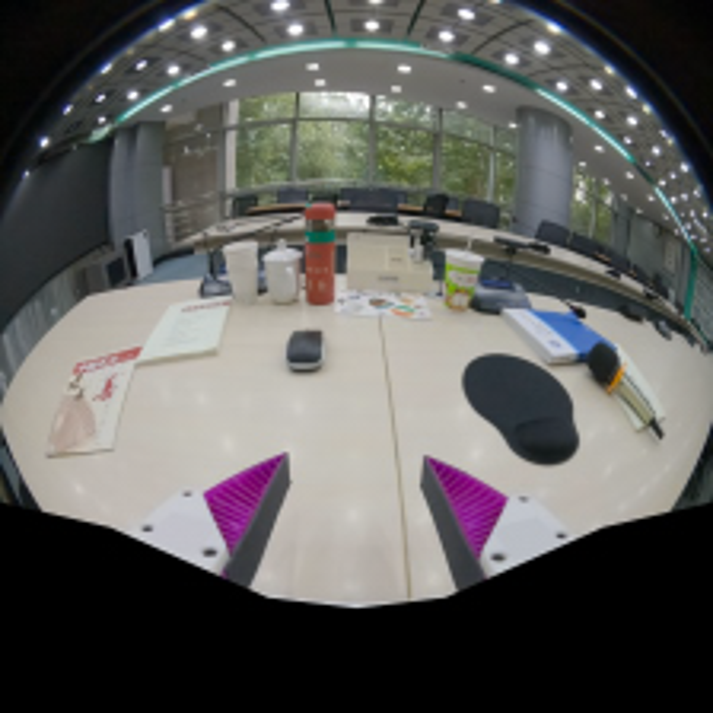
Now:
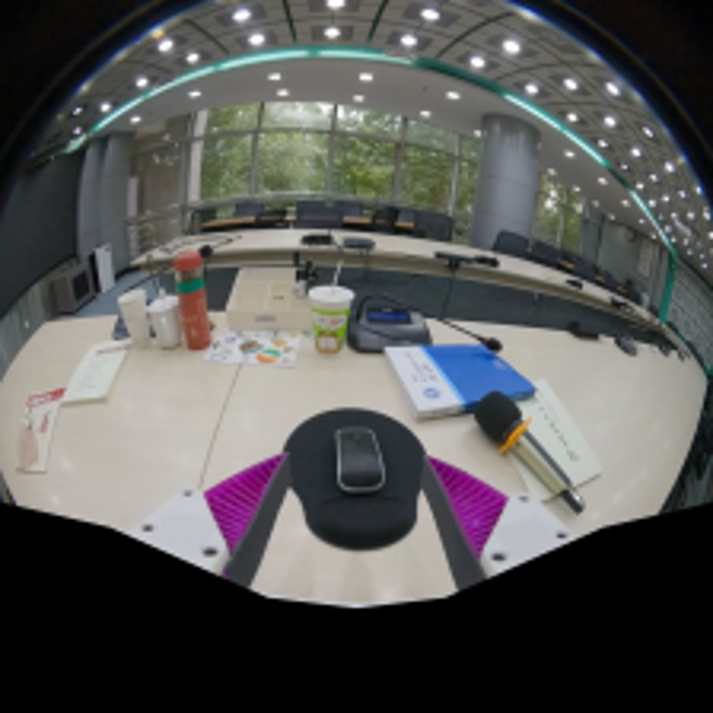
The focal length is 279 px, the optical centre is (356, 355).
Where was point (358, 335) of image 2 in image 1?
[479, 297]
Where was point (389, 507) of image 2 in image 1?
[562, 426]
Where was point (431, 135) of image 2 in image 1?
[463, 125]
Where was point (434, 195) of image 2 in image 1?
[468, 186]
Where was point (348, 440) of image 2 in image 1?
[520, 374]
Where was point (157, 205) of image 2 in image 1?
[191, 194]
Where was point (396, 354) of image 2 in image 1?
[514, 314]
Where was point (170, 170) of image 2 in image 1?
[202, 160]
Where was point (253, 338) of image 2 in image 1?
[378, 296]
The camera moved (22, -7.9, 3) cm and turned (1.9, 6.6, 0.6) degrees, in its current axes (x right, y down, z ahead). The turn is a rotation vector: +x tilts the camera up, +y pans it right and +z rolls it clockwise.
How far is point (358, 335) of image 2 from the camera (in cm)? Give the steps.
Match in image 1: (479, 297)
Lens distortion: too large to triangulate
Depth ≈ 63.8 cm
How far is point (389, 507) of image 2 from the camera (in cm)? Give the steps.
Match in image 1: (562, 426)
Lens distortion: too large to triangulate
Depth ≈ 30.8 cm
